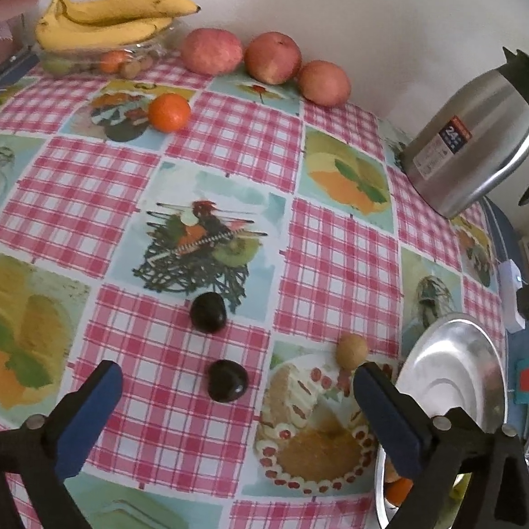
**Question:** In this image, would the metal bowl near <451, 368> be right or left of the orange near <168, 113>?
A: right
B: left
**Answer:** A: right

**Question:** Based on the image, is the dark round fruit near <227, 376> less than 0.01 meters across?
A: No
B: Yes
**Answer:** A: No

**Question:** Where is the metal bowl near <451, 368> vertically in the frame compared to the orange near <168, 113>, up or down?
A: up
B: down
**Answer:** B: down

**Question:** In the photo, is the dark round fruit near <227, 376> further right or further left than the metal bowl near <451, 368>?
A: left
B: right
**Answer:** A: left

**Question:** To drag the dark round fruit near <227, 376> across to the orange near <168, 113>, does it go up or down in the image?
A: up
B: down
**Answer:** A: up

